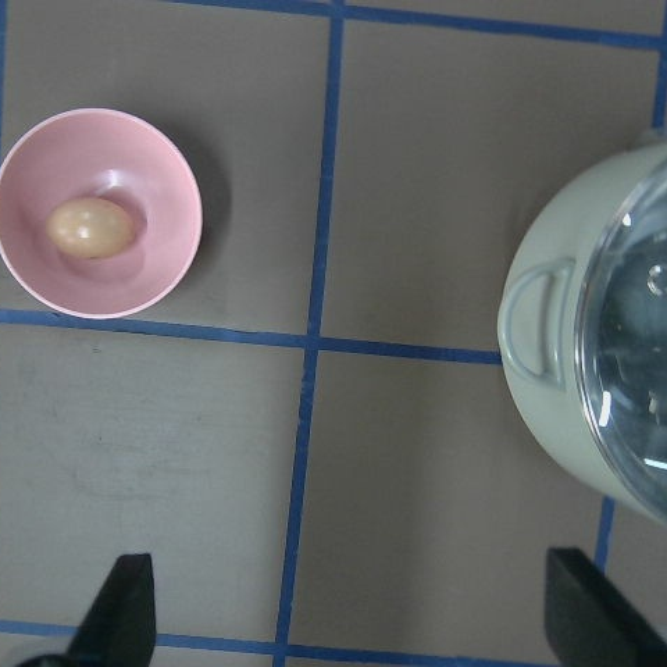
1. For a student exercise: find the displacement, in the gripper frame, from the fingertips to the pot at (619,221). Report lengths in cm.
16.1 cm right / 9.9 cm up / 19.4 cm forward
2. How far forward until the jaws are level with the egg? Report lengths in cm.
28.6 cm
3. Check: the egg lies to the left of the end effector?
yes
